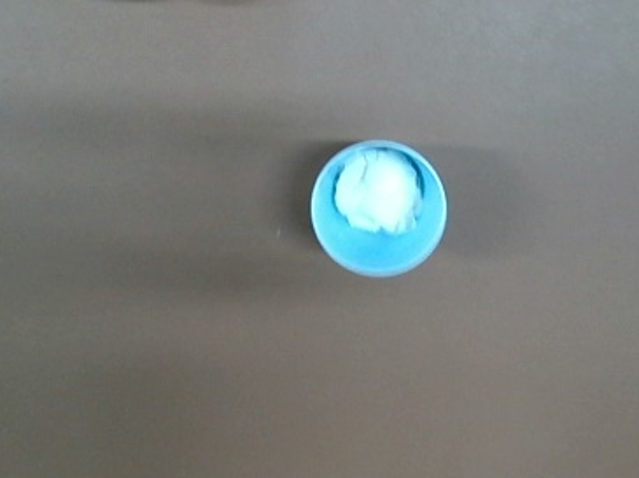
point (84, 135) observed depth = 18.6 in
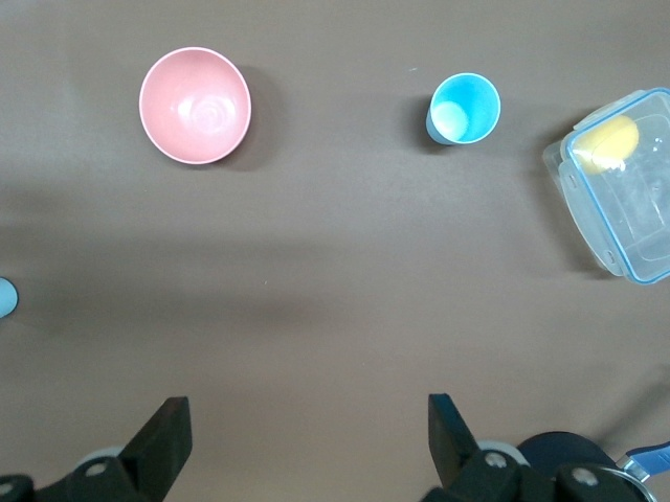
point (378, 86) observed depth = 20.5 in
